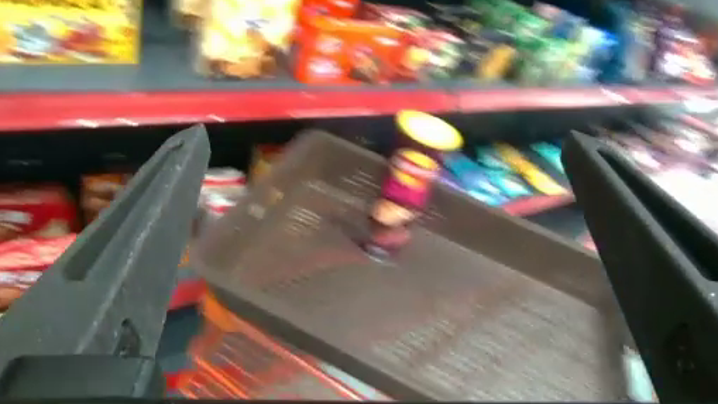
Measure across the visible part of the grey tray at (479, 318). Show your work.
Actual span: about 51.6 cm
Edge pixels: (234, 209), (622, 382)
Span in pixels = sqrt((622 - 234)^2 + (382 - 209)^2) = 425 px
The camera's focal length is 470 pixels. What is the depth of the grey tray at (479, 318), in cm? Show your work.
Depth = focal length * actual span / span in pixels = 470 * 51.6 / 425 = 57.1 cm
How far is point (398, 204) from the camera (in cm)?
57.5
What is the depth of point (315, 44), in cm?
65.7
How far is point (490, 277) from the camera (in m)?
0.658
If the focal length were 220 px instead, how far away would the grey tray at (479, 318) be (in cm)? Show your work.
Depth = focal length * actual span / span in pixels = 220 * 51.6 / 425 = 26.7 cm
